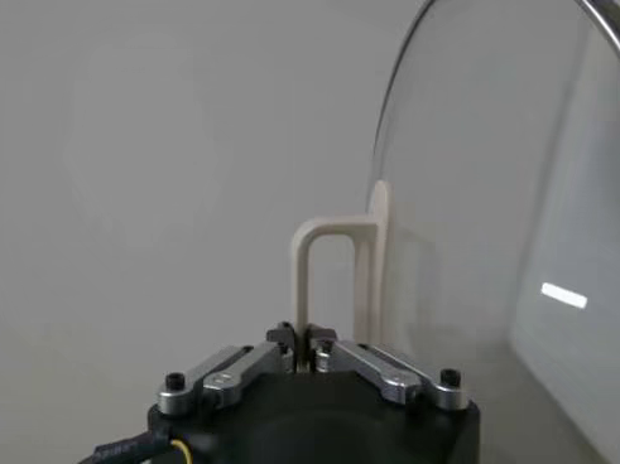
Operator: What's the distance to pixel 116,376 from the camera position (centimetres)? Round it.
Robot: 61
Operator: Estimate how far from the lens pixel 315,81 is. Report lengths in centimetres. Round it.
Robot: 52
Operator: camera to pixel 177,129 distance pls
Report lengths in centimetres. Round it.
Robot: 54
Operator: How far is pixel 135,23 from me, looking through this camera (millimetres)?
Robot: 508
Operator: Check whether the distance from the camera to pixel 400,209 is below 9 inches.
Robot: No.
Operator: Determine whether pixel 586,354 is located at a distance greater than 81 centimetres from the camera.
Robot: No.
